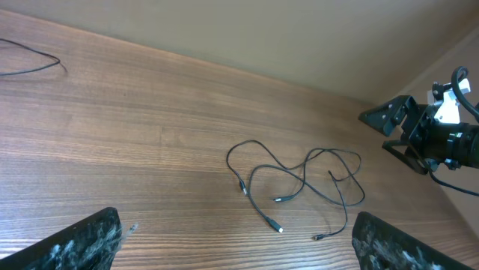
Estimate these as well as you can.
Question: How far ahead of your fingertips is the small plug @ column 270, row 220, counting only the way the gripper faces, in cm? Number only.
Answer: 28.4

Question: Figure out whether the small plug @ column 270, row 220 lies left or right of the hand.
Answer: right

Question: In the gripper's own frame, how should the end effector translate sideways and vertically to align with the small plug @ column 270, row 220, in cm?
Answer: right 6.0, down 28.8

